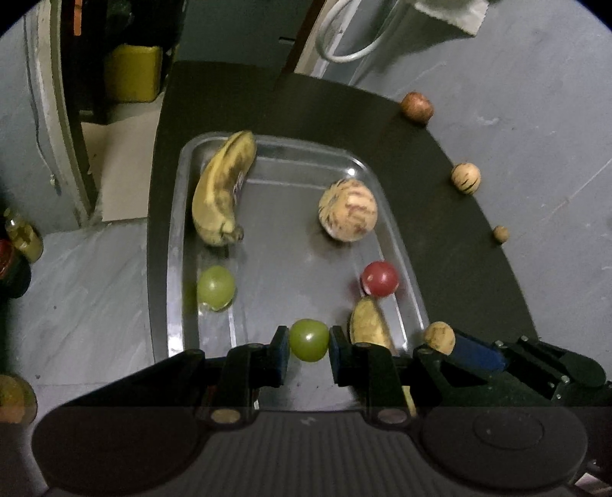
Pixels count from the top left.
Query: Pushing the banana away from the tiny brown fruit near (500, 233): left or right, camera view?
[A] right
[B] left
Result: [B] left
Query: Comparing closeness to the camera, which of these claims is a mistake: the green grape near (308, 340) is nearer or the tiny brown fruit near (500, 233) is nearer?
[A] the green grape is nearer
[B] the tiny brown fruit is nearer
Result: [B] the tiny brown fruit is nearer
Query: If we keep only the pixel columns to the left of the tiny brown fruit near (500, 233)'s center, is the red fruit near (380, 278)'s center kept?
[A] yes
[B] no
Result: [A] yes
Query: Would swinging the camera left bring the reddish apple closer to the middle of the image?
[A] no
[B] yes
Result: [A] no
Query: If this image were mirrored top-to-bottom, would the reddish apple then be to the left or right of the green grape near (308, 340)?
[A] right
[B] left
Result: [A] right
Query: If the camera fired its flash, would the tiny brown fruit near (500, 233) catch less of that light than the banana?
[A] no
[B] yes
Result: [B] yes
